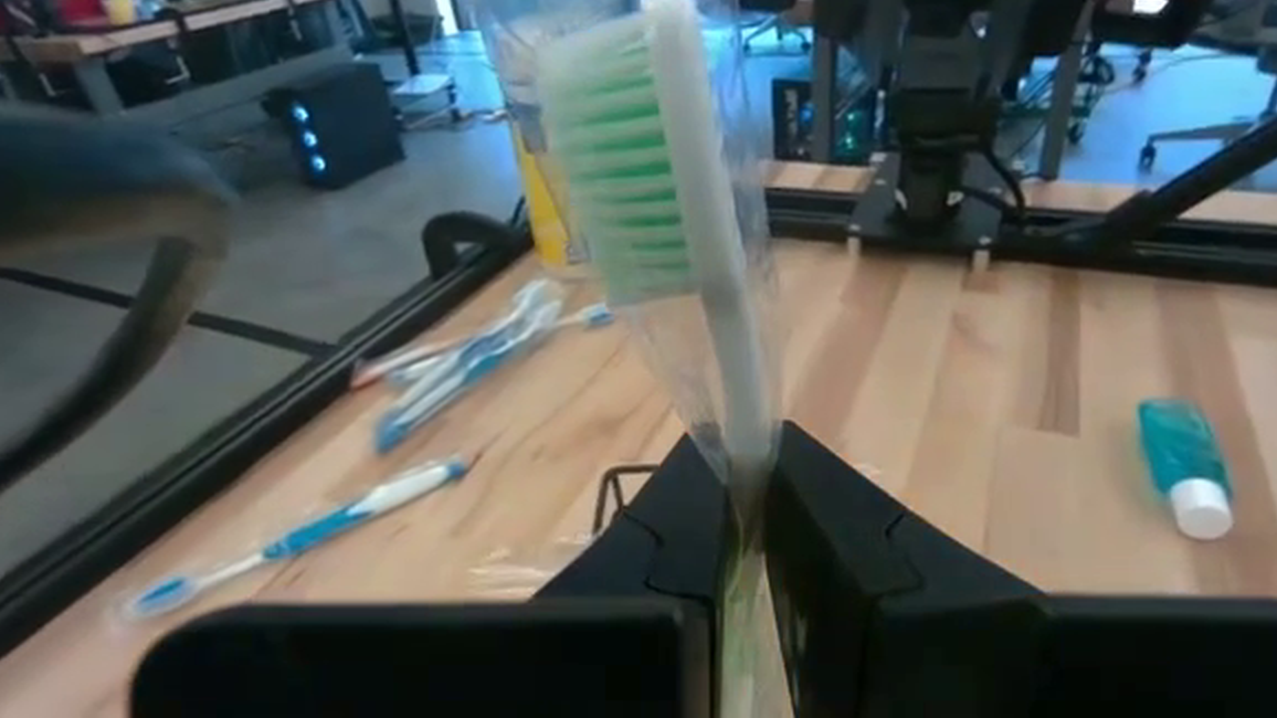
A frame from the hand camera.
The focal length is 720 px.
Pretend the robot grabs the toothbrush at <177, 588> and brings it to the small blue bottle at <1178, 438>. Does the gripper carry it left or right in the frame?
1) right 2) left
1

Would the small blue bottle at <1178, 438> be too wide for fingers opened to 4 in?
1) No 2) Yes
1

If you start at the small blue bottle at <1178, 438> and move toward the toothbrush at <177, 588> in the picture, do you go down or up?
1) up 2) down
2

